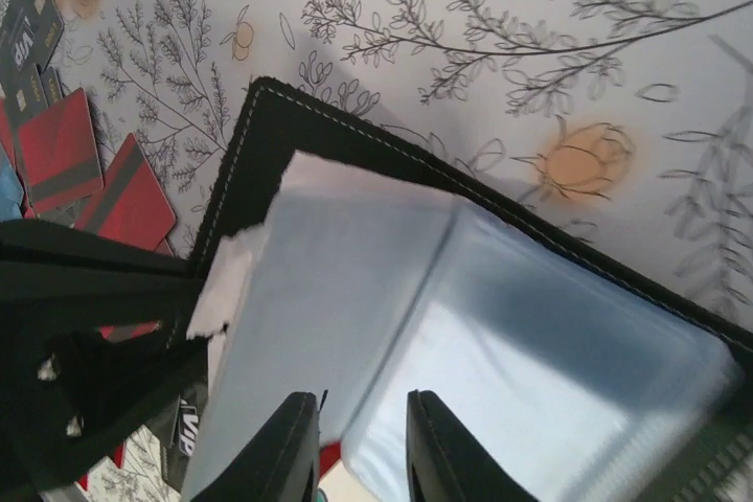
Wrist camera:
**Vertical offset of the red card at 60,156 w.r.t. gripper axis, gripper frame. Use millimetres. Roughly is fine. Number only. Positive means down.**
-13

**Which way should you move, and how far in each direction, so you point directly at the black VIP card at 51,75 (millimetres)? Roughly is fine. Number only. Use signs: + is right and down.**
-181, -55

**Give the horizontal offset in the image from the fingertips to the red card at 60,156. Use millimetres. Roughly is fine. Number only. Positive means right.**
-178

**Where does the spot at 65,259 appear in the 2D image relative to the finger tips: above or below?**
Above.

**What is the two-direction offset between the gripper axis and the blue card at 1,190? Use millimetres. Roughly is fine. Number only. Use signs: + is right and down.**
-258, 21

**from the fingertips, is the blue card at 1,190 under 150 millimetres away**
No.

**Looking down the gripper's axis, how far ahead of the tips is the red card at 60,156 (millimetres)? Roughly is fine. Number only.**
178

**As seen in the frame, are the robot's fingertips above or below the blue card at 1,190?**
Below.

